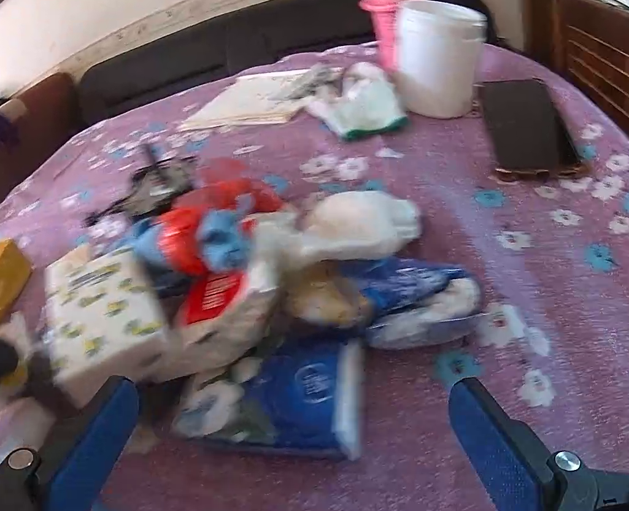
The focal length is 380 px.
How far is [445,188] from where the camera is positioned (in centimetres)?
25.1

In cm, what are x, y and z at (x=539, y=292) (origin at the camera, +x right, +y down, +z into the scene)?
(12.4, 1.9, 18.0)

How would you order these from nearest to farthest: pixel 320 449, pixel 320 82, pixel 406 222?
pixel 320 449 < pixel 406 222 < pixel 320 82

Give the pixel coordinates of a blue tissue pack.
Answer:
(292, 399)

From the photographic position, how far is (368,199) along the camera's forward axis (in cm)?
19.6

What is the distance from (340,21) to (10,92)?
200.6 centimetres

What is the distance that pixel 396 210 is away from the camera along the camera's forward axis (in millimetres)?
206

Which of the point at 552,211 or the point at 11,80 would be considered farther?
the point at 11,80

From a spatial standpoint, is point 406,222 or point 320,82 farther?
point 320,82

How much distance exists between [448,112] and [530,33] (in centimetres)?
136.3

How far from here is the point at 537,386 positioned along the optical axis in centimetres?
13.2

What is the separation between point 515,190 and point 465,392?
0.202 metres

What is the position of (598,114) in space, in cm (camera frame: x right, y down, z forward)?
(26.0, -13.0, 25.4)

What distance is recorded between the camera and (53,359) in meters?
0.133

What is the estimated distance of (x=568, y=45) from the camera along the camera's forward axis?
36.02 inches

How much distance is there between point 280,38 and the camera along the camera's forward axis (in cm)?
131.8

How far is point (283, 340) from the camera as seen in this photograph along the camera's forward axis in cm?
16.5

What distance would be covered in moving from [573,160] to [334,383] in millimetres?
248
